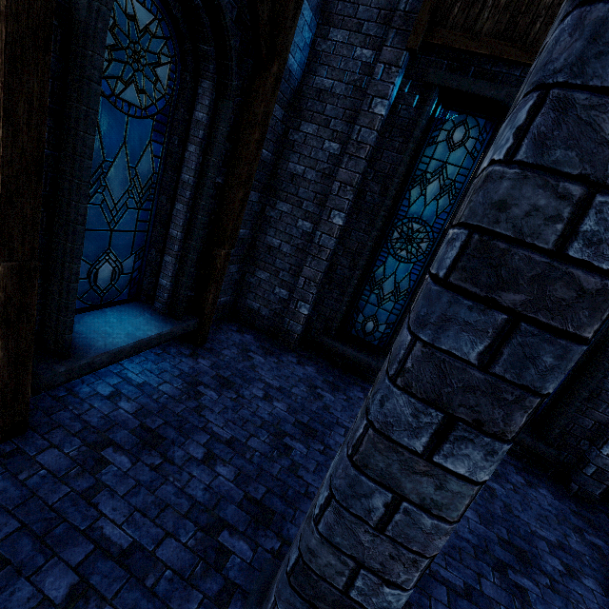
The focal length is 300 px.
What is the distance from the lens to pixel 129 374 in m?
4.33

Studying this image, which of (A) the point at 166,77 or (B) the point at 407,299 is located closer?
(A) the point at 166,77

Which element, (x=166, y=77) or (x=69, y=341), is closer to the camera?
(x=69, y=341)

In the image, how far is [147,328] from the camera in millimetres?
4395

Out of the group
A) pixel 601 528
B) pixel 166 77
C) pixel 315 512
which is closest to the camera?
pixel 315 512

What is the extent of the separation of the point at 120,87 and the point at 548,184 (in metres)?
4.15

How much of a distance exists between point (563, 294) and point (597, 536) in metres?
6.31

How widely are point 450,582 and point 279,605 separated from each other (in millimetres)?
2689

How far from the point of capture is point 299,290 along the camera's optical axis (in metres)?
6.37

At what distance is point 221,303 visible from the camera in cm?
649

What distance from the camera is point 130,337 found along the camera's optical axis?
409 cm

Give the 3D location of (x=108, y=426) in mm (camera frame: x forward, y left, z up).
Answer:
(3473, 2230, -1394)

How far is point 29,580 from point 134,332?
261cm

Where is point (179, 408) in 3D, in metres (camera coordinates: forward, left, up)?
(4.07, 1.67, -1.39)

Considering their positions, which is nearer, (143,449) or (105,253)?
(143,449)

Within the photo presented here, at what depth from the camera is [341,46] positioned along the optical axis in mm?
5281

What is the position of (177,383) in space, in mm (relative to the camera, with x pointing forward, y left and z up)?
(4508, 1881, -1162)

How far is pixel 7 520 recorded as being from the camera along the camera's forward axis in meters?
2.42

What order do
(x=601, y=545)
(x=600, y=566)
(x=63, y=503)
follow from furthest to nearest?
(x=601, y=545) → (x=600, y=566) → (x=63, y=503)

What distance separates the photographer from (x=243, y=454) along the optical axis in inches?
148

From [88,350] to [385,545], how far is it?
3720mm

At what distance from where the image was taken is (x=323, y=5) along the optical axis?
5254 mm

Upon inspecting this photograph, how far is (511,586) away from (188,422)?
4.16m
